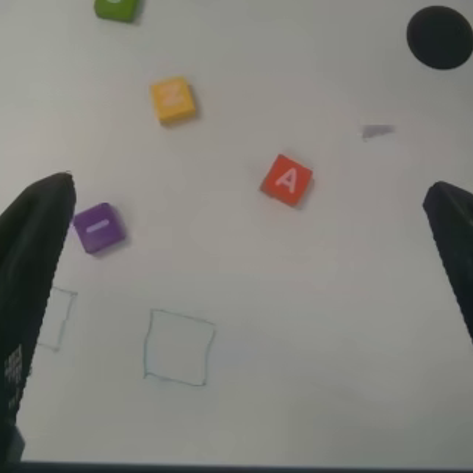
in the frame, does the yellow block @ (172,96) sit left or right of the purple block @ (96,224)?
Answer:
Right
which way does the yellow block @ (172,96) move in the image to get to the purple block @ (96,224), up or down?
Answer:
Down
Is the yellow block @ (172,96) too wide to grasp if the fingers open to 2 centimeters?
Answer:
Yes
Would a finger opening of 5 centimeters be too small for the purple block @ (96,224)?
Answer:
No
